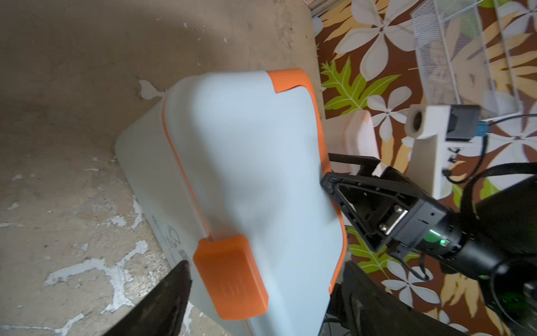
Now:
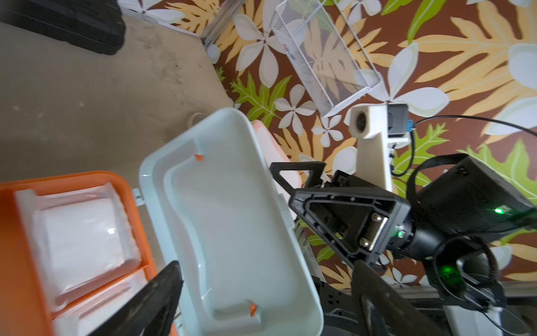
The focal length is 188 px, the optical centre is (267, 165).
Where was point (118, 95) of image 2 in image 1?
[250, 41]
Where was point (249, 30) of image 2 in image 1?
[367, 12]
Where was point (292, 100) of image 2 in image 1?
[390, 102]
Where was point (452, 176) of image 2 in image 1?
moved
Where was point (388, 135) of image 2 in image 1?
moved
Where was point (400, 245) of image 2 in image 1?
moved
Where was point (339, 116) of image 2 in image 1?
hidden
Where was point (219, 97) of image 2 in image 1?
[314, 75]
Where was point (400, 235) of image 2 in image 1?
moved
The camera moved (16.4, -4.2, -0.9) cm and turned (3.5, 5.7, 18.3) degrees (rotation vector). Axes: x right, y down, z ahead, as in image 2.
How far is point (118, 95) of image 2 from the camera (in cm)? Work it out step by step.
Match in image 1: (250, 41)
Lens distortion: small, but non-square pixels can throw off triangulation
Estimated depth ~ 37.6 cm
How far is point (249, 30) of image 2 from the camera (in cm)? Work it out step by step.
Match in image 1: (367, 12)
Lens distortion: small, but non-square pixels can throw off triangulation
Estimated depth ~ 64.6 cm
